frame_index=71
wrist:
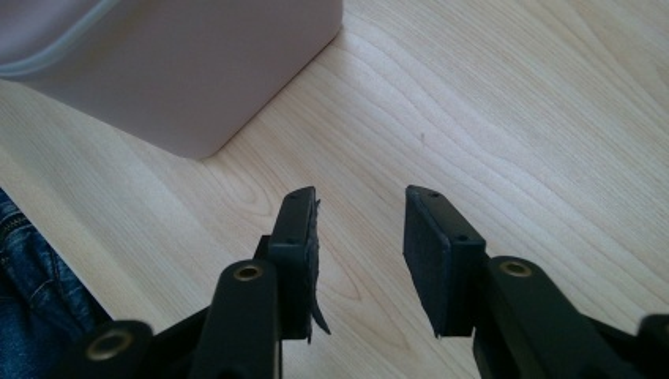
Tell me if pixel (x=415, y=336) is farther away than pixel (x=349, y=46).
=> no
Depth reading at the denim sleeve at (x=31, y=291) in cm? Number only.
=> 25.0
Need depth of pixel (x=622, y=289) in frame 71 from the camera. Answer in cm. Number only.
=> 19.9
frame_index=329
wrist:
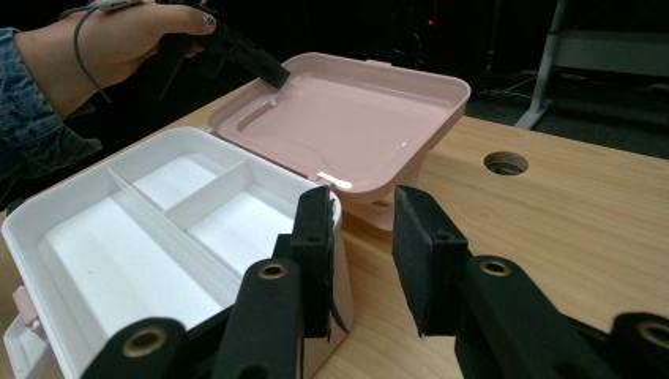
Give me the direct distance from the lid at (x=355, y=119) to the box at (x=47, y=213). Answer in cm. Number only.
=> 27.3
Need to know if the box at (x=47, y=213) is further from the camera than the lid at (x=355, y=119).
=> no
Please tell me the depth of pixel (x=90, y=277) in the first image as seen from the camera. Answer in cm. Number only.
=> 22.4
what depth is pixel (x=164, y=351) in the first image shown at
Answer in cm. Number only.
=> 6.1
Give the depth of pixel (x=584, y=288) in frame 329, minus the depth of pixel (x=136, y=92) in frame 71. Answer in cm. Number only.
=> 14.6
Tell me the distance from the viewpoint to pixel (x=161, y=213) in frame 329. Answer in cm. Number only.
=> 23.1
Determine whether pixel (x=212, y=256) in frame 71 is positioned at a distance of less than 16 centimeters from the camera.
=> no
